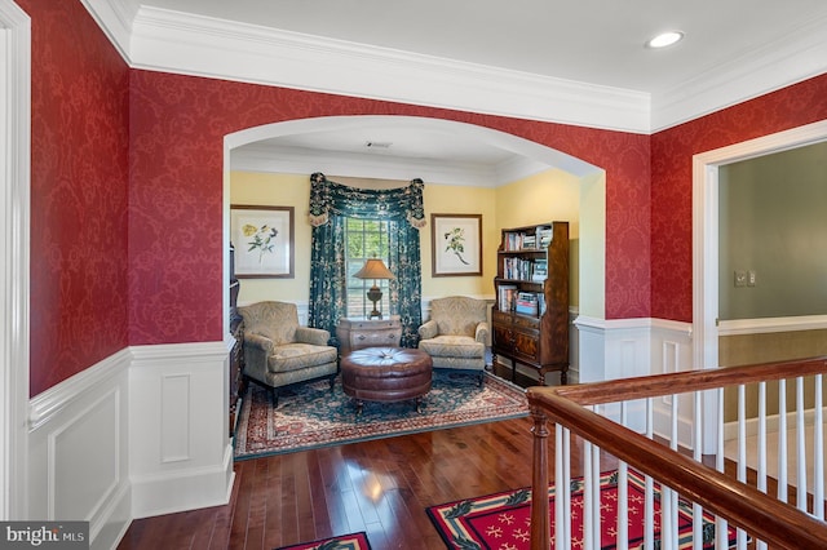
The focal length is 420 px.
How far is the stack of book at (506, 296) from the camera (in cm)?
518.2
